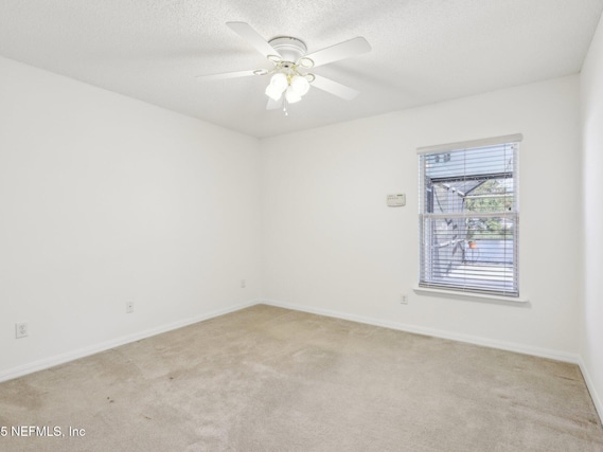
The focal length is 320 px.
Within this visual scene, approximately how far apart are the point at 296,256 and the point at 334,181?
1.20 metres

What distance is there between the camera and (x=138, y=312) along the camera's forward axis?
11.4 feet

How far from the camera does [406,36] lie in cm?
223

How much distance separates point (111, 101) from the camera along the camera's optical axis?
3236 mm

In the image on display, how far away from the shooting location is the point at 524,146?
298 centimetres

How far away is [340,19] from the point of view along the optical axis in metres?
2.05

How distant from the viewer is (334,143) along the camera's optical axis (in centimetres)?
421

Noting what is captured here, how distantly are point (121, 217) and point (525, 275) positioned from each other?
3.99 m

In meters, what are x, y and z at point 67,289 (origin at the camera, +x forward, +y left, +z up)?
(2.93, 2.09, -0.57)

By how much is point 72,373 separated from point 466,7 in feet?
12.8

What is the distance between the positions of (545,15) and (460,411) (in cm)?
257

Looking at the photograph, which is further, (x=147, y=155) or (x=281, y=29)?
(x=147, y=155)

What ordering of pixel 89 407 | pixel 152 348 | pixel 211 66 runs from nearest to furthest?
pixel 89 407
pixel 211 66
pixel 152 348

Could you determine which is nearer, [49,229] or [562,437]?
[562,437]

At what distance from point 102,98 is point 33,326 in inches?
83.9

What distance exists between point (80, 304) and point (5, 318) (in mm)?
516

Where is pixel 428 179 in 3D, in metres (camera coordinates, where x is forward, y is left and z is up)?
(3.59, -1.42, 0.52)

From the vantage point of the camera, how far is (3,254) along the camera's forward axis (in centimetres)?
258

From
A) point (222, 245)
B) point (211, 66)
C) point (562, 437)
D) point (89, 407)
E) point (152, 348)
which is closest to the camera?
point (562, 437)

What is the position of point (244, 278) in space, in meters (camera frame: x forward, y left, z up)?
(4.72, 0.83, -0.77)

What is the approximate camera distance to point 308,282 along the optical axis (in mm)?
4495

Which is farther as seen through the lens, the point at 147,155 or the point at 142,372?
the point at 147,155

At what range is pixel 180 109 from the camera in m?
3.72
